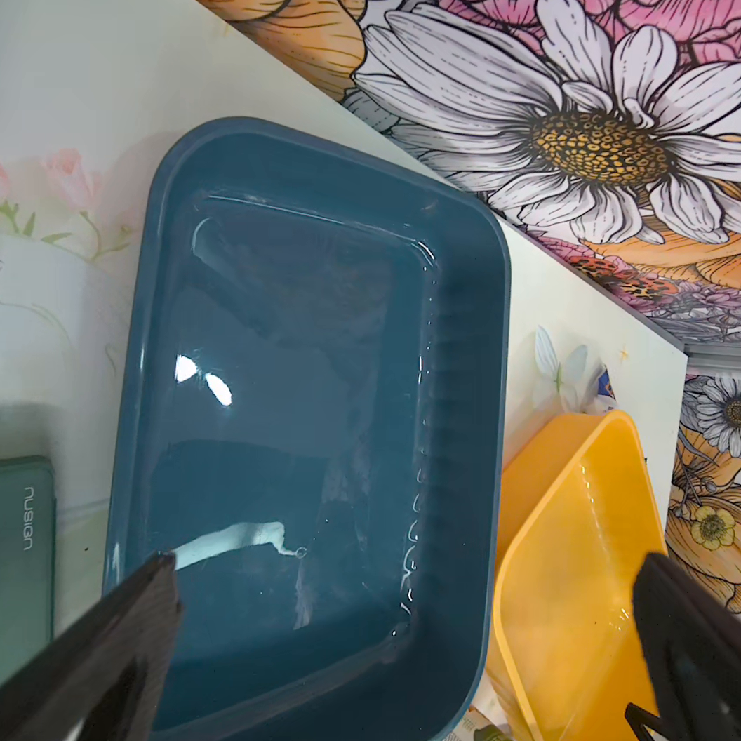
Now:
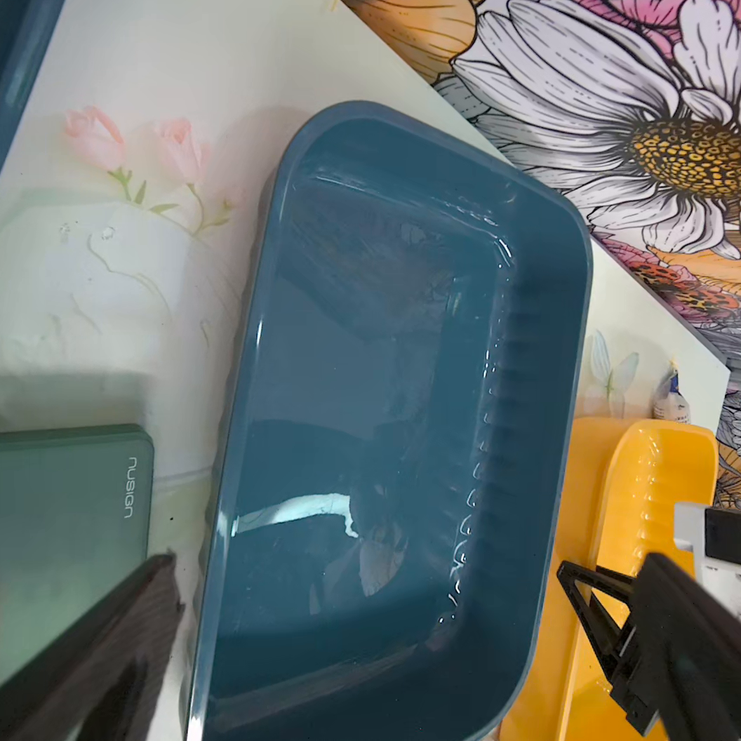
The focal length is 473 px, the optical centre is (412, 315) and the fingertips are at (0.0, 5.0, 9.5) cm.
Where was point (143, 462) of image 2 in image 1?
[41, 492]
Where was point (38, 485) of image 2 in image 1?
out of view
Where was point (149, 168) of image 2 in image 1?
[38, 199]
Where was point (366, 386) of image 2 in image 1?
[292, 400]
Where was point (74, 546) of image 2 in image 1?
out of view
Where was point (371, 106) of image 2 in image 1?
[249, 121]
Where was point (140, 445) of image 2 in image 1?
[37, 474]
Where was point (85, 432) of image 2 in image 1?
out of view
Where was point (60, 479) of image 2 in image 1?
out of view
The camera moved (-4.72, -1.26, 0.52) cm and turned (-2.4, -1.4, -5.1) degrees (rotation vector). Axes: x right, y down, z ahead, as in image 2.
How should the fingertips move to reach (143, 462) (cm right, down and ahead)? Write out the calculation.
Same point in image 1: (41, 492)
Lens distortion: small
Without the rotation = (41, 492) rotated by (2.4, 1.4, 5.1) degrees = (51, 435)
Parallax in x = 51 - 143 = -92 px
Pixels from centre = 51 - 412 = -361 px
Depth = (focal length * move right - pixels from centre * move ahead) / parallax = (473 * (-4.72) - (-361) * 0.52) / (-92) = (-2232.56 - (-187.72)) / (-92) = -2044.84 / (-92) = 22.2 cm
Right of the camera ~ -12.6 cm
Down from the camera ~ 6.5 cm
Offset = (right, down, depth) - fingertips = (-12.6, 6.5, 22.2) - (0.0, 5.0, 9.5) = (-12.6, 1.5, 12.7) cm
Between the fingers? no
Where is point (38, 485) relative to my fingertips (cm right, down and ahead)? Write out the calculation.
Same point in image 1: out of view, so can't triangulate
Depth ~ 20.1 cm
Right of the camera ~ -15.9 cm
Down from the camera ~ 6.8 cm
Offset = (right, down, depth) - fingertips = (-15.9, 6.8, 20.1) - (0.0, 5.0, 9.5) = (-15.9, 1.8, 10.6) cm
Between the fingers? no
